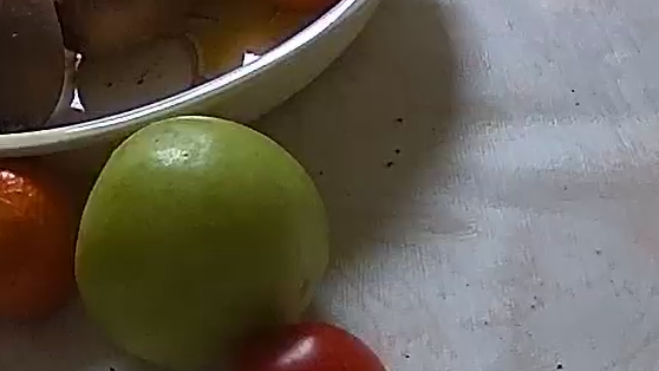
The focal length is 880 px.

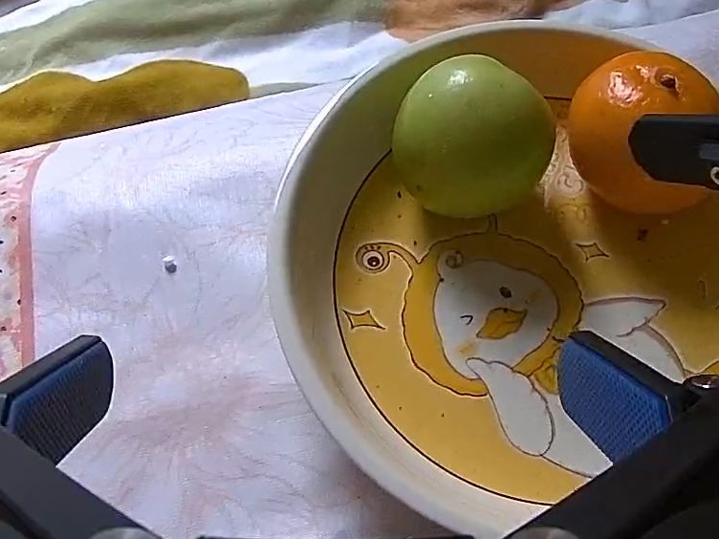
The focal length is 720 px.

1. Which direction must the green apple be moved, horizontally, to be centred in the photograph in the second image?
left
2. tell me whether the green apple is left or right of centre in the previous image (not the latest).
left
